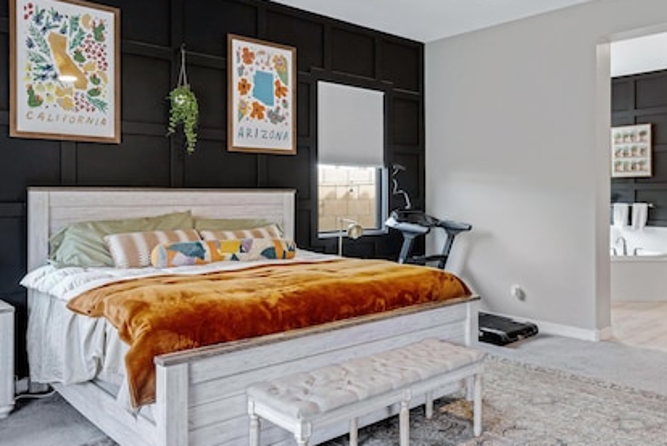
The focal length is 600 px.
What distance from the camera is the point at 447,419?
3293 millimetres

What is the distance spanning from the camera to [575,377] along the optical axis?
155 inches

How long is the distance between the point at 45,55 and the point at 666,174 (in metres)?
6.97

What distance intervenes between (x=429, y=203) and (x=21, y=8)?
4090 millimetres

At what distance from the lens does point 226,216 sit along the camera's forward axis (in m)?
4.87

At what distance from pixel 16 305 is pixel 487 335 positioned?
3.44 m

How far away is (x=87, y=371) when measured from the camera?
2937mm

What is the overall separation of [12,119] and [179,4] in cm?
149

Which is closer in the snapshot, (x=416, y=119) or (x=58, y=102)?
(x=58, y=102)

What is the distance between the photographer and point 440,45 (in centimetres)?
625

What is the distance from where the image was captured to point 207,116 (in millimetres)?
4882

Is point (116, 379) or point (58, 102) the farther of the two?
point (58, 102)

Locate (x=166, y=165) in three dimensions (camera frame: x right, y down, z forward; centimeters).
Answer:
(-126, -45, 469)

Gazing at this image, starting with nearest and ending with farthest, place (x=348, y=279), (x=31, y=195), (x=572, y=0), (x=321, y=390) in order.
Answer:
(x=321, y=390) < (x=348, y=279) < (x=31, y=195) < (x=572, y=0)

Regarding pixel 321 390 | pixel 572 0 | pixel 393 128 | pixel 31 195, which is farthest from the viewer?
pixel 393 128

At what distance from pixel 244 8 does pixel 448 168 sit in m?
2.62

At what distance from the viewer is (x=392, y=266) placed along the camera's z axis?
147 inches

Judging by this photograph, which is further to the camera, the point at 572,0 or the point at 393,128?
the point at 393,128

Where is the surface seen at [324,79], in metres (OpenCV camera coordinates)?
(-0.08, -1.36, 5.61)

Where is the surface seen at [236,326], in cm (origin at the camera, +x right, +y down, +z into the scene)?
(-41, 44, 264)

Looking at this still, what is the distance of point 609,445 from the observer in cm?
288

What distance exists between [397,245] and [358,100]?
1581 millimetres

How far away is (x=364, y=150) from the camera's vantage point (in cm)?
599
